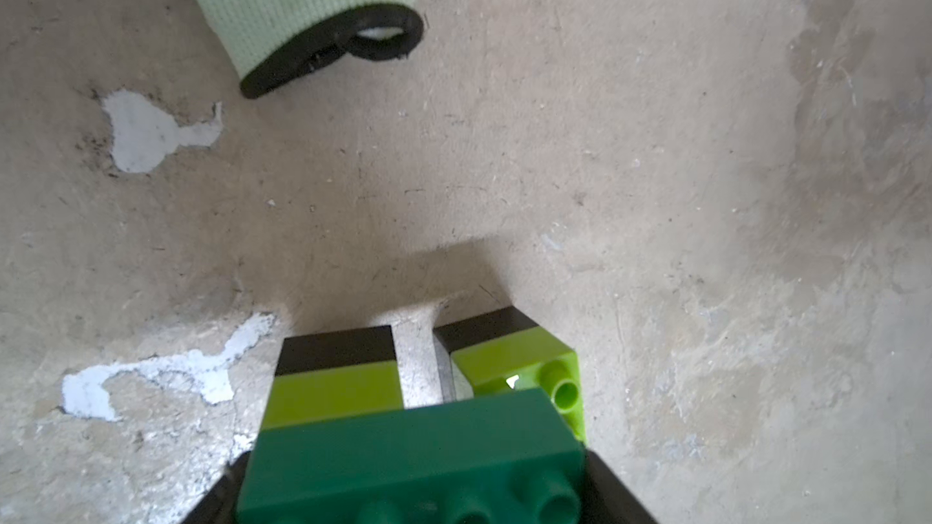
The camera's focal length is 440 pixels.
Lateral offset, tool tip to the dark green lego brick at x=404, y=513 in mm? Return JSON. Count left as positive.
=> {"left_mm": 3}
